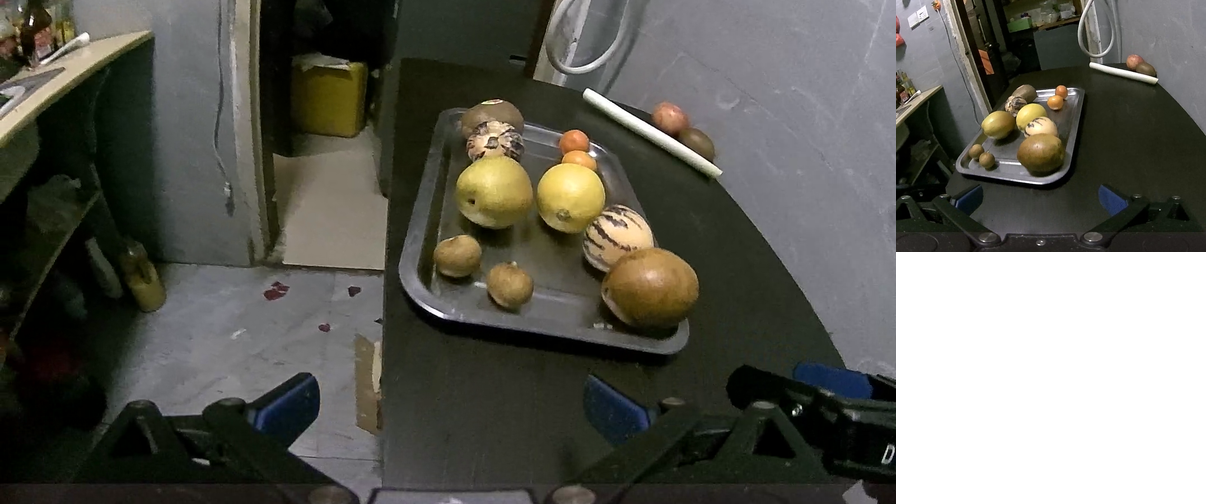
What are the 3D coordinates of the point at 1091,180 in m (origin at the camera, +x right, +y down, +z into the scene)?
(0.056, 0.074, 0.234)

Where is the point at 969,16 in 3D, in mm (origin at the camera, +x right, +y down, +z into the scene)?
(-788, -1119, 1412)

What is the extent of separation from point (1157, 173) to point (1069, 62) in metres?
1.199

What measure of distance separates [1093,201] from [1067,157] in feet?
0.248

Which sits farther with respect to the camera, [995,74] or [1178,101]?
[995,74]

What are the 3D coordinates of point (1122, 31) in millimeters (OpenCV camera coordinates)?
(328, -436, 694)

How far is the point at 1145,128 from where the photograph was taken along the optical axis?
30.3 cm

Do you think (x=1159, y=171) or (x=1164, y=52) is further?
(x=1164, y=52)

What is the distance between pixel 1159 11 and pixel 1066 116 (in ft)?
1.255

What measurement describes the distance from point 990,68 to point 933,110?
0.785m

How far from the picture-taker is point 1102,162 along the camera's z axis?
0.843ft

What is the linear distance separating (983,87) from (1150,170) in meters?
1.099

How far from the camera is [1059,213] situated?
20.0cm

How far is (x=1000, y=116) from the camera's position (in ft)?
1.070

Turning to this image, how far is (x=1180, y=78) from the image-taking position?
32.9 cm

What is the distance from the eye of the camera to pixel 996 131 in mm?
318

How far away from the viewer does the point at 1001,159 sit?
11.88 inches

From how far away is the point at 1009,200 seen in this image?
227 millimetres

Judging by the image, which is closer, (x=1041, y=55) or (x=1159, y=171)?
(x=1159, y=171)

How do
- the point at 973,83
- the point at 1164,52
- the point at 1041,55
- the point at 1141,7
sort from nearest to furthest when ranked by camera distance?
the point at 1164,52 → the point at 1141,7 → the point at 973,83 → the point at 1041,55

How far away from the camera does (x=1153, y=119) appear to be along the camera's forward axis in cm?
32.2

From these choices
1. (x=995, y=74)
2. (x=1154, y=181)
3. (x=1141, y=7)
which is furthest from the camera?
(x=995, y=74)

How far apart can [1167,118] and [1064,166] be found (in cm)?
24.7
